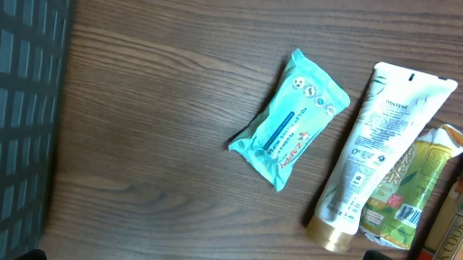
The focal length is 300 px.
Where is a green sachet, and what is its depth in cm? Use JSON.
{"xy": [411, 189], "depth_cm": 30.0}
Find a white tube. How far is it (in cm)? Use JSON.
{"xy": [379, 143], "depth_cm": 30.1}
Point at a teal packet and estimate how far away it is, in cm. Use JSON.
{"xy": [290, 119], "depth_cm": 30.4}
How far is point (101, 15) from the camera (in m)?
0.319
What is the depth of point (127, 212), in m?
0.352
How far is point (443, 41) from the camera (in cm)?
32.7
